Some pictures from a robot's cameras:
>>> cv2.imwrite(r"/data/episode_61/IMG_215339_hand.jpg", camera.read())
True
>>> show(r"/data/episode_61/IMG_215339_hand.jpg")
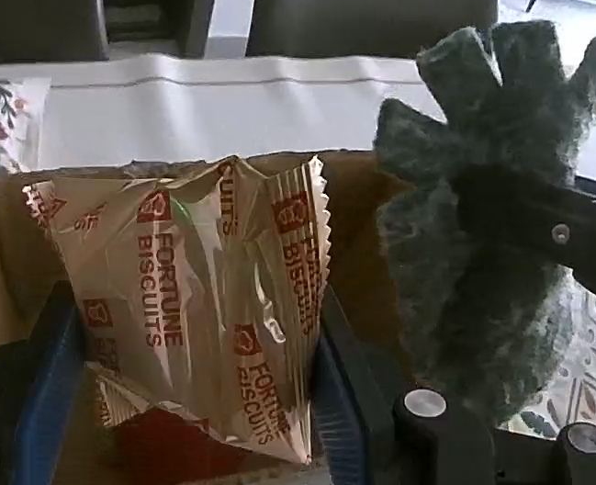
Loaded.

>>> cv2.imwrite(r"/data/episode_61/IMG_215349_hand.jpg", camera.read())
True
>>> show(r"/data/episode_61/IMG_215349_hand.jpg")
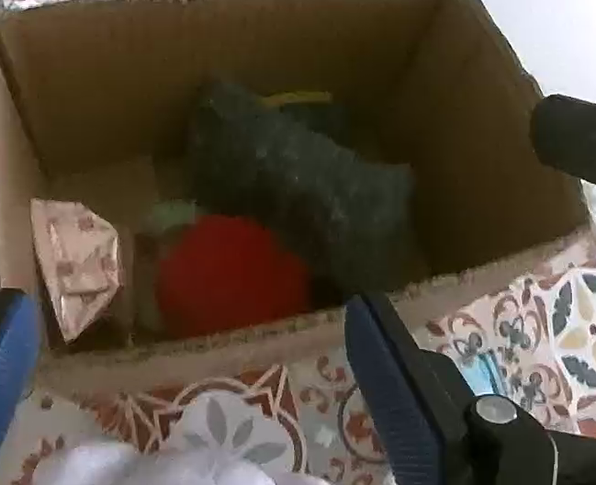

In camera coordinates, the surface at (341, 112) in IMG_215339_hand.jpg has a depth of 538 mm.
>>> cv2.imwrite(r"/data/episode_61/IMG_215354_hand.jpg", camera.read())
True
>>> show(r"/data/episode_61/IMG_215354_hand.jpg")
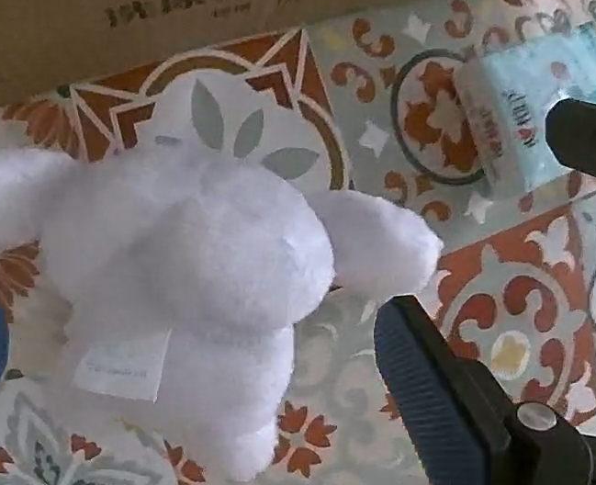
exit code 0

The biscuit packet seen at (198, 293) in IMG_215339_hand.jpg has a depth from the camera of 90 mm.
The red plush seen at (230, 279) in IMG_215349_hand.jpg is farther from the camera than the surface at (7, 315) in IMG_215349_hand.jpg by 170 mm.
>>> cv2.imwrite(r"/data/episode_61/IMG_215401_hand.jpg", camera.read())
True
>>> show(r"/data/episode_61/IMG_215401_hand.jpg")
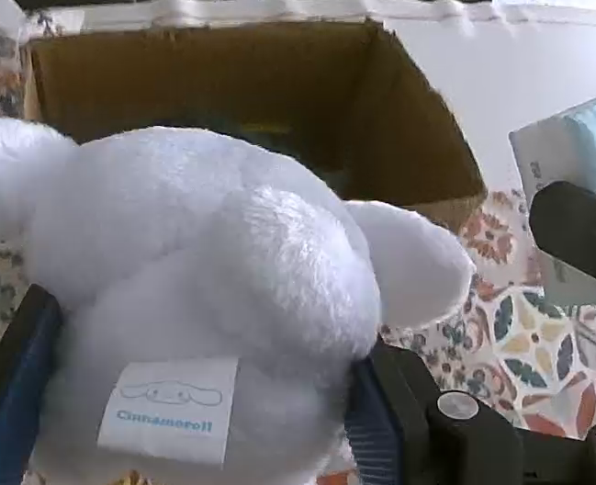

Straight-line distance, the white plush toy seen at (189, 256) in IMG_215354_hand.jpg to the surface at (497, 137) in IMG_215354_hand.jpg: 133 mm.
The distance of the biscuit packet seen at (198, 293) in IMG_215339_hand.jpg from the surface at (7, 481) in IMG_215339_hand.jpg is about 42 mm.
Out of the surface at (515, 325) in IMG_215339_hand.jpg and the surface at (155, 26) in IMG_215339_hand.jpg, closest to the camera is the surface at (515, 325) in IMG_215339_hand.jpg.
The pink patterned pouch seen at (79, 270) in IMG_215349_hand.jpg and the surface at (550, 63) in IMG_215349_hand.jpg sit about 437 mm from each other.
